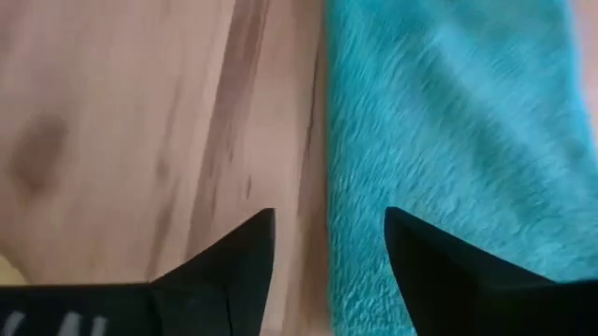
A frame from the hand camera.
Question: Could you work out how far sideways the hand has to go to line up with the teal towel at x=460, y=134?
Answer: Right 6.8 centimetres

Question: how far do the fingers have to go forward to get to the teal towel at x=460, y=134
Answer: 5.2 centimetres

